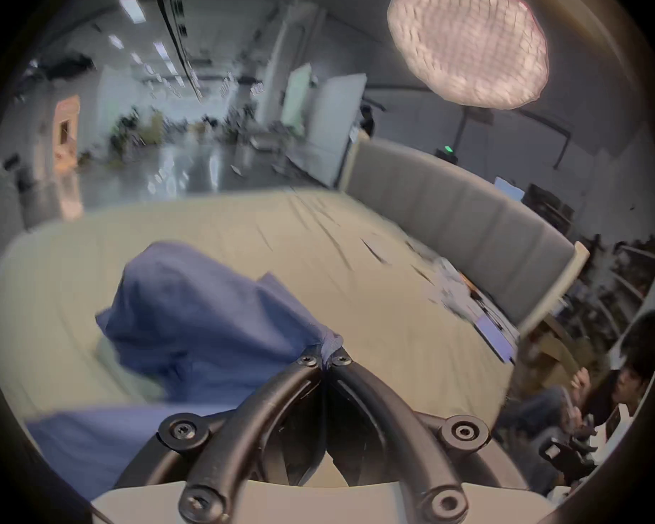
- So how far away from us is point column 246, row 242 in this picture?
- Roughly 49.6cm.
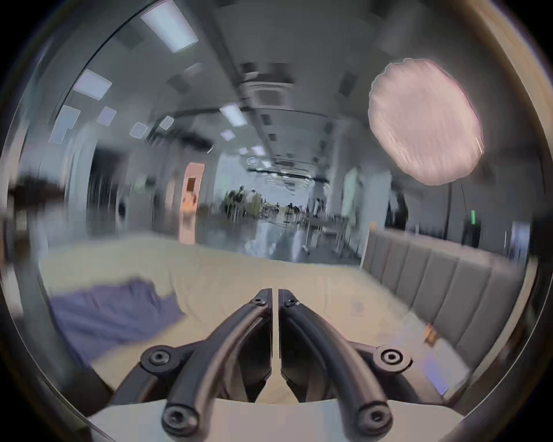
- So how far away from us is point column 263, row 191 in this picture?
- Roughly 479.5cm.
